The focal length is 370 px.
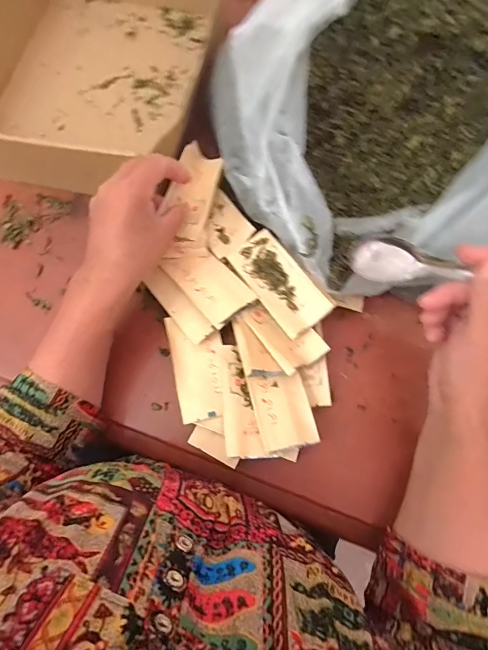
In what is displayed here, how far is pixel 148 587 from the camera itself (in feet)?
0.67

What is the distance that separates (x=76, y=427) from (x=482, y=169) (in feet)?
1.42

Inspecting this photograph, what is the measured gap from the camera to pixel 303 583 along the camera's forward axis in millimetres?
243

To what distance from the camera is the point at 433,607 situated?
0.935 feet

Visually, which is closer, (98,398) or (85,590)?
(85,590)

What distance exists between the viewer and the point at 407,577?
0.986ft

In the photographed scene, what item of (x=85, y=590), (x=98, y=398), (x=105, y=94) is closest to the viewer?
(x=85, y=590)

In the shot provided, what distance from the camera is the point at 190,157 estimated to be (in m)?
0.42

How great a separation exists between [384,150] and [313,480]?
36.7 cm

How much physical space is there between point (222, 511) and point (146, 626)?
4.96 inches

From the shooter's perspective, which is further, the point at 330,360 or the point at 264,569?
the point at 330,360

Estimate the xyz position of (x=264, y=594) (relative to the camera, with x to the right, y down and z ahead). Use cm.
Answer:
(1.3, 16.7, 22.9)

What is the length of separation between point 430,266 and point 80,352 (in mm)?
317

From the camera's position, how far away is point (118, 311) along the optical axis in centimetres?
33.5

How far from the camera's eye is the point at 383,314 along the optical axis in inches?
15.75

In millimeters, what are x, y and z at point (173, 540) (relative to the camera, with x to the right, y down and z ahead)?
(-46, 142, 244)

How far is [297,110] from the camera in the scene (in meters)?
0.34

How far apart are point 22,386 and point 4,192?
0.864 feet

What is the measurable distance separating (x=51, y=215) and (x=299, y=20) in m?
0.33

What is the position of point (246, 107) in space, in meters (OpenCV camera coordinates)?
(0.003, -0.202, 0.343)

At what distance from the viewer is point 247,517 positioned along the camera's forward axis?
297 millimetres

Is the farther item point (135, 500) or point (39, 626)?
point (135, 500)

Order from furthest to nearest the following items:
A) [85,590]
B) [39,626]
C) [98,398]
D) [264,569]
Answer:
[98,398], [264,569], [85,590], [39,626]
